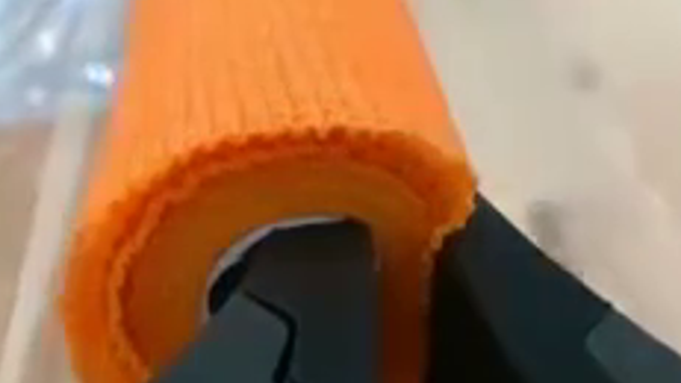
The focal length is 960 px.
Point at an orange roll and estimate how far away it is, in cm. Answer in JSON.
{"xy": [278, 122], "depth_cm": 8.9}
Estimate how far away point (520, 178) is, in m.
0.317
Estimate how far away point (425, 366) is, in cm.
9.1
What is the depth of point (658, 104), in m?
0.328
